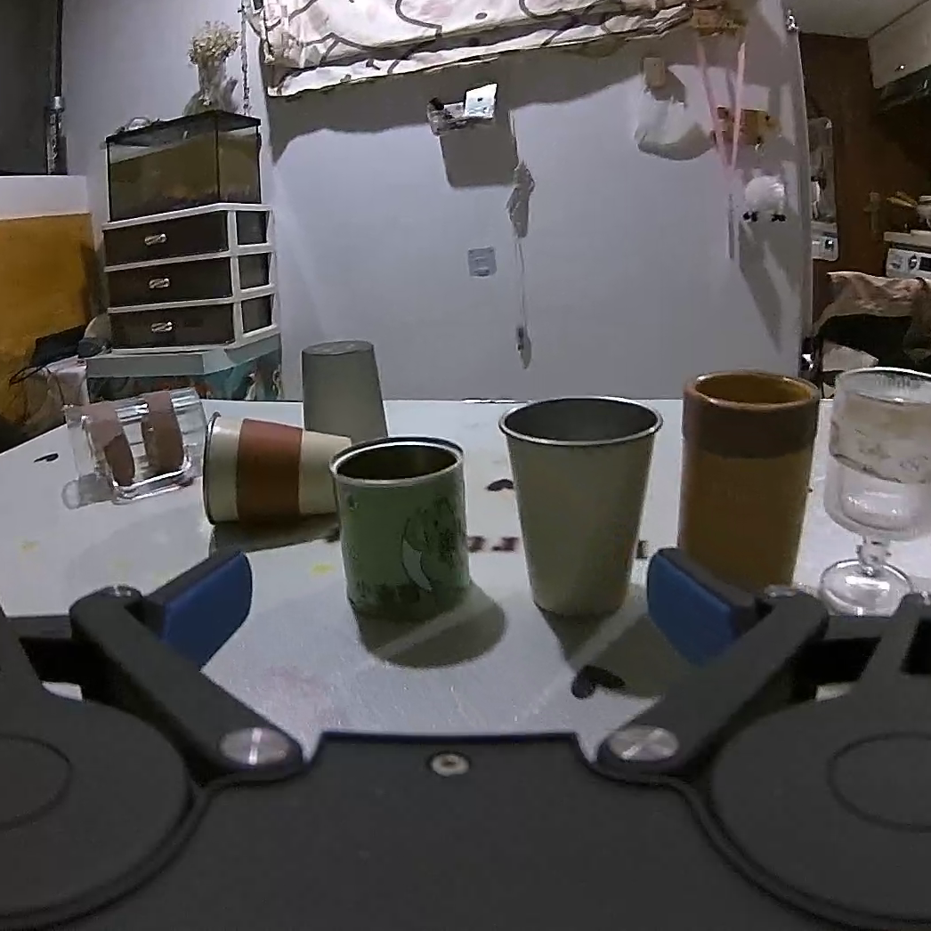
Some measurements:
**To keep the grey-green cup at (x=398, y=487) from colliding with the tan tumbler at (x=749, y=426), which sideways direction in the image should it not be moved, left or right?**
right

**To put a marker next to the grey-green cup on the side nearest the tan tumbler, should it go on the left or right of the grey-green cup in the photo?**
right

